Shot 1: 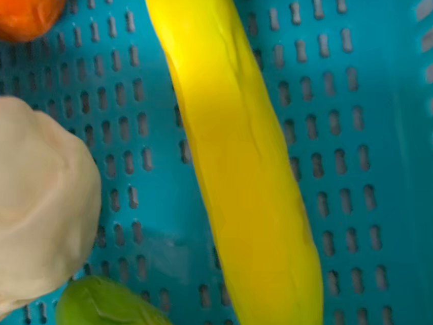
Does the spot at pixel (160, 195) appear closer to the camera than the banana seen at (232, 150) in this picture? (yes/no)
no
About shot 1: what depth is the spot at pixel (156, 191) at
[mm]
152 millimetres
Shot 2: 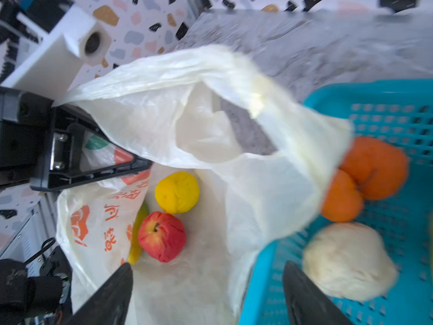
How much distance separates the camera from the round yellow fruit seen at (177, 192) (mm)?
312 millimetres
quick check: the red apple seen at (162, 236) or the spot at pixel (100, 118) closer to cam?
the spot at pixel (100, 118)
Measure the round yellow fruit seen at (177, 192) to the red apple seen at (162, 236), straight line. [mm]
66 millimetres
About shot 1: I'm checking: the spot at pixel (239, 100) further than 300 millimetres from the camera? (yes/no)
no
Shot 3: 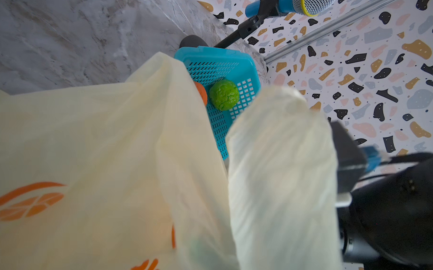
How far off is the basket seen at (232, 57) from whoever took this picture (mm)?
333 millimetres
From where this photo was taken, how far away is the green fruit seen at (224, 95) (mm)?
383 millimetres
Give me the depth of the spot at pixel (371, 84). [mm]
612 millimetres
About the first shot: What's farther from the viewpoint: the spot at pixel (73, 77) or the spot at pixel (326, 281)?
the spot at pixel (73, 77)
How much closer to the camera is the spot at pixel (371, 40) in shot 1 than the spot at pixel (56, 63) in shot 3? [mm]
50 millimetres
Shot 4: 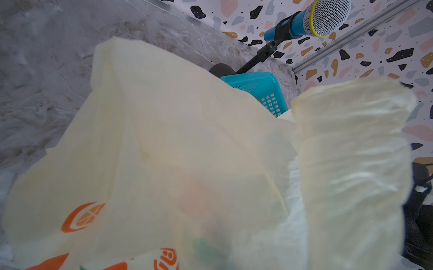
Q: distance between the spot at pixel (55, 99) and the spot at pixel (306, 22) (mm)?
393 millimetres
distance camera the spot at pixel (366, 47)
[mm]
576 millimetres
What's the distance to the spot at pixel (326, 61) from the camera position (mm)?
676 millimetres
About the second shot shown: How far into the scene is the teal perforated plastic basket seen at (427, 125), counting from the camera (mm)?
203 millimetres
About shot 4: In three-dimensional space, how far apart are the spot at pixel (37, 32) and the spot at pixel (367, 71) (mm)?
924 millimetres
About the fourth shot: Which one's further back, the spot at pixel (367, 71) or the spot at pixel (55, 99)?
the spot at pixel (367, 71)
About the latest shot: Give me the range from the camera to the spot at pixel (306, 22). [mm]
231 millimetres
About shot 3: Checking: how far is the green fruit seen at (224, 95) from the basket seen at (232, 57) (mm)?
80 millimetres
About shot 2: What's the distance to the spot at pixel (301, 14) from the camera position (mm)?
441 millimetres
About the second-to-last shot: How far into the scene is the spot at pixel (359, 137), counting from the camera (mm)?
630 millimetres
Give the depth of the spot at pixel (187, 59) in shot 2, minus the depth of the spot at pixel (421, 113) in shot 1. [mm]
-23 millimetres
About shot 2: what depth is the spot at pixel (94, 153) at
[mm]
160 millimetres
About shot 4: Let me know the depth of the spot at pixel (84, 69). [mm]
254 millimetres
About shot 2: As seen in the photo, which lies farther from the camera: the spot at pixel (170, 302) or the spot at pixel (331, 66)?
the spot at pixel (331, 66)
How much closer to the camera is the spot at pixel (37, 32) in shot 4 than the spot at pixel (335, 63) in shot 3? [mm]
437 millimetres
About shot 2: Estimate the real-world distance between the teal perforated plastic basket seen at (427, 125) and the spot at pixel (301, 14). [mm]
366 millimetres
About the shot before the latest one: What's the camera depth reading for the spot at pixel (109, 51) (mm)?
248 millimetres
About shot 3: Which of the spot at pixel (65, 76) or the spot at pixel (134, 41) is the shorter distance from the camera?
the spot at pixel (65, 76)
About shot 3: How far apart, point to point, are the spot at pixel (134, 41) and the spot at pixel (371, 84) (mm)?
784 millimetres
